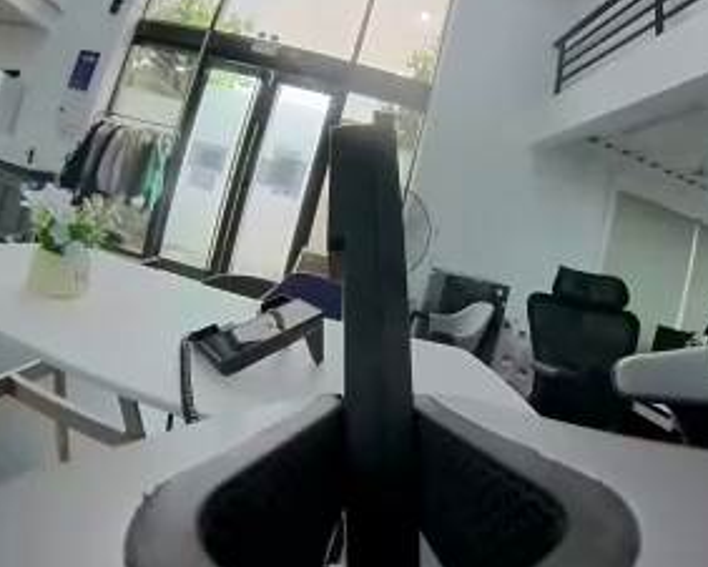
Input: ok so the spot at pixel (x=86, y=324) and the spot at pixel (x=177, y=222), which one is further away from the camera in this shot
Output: The spot at pixel (x=177, y=222)
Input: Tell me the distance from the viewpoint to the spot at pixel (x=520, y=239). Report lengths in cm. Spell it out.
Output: Three hundred eighty-six centimetres
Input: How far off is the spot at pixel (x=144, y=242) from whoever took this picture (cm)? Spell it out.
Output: Three hundred eighty-eight centimetres
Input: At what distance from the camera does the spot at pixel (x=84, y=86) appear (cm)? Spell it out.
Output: Three hundred twenty-eight centimetres
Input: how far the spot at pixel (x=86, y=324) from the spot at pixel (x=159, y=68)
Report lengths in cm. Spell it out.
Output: Four hundred thirty-three centimetres
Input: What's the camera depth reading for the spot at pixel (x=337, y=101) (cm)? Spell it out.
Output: Three hundred eighty centimetres
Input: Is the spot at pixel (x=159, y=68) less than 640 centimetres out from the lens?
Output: Yes
